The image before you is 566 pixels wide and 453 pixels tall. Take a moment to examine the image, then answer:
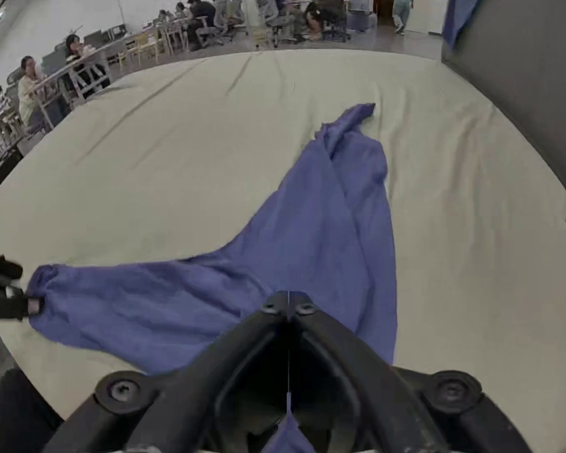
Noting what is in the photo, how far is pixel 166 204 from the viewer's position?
0.362 metres

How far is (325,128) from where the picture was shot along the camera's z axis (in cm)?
42.8

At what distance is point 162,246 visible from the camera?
0.313 meters

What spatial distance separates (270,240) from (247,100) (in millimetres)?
462

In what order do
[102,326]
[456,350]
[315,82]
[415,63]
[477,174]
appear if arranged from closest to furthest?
[456,350]
[102,326]
[477,174]
[315,82]
[415,63]

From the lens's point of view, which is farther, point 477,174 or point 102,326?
point 477,174

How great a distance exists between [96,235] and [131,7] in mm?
9074

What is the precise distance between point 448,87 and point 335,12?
355.9cm

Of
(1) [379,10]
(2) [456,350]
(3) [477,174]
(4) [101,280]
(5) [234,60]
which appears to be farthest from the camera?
(1) [379,10]

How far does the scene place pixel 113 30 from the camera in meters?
4.457

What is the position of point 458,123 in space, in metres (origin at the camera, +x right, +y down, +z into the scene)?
(0.435, -0.234, 0.438)

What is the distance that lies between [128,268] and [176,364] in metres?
0.151

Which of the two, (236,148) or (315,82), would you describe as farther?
(315,82)

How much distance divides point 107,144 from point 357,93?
721 mm

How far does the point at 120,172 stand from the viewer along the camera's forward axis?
43.2 cm

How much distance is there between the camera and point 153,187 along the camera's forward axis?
1.285 ft

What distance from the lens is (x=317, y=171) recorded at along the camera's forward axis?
353 mm

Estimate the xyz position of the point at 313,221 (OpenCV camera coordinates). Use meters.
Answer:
(0.039, -0.006, 0.304)

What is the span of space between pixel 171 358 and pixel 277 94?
0.633 m

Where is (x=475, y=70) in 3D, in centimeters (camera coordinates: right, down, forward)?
(72.2, -54.0, 54.3)

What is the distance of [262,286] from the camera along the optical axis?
0.264m

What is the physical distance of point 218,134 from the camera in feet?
1.567
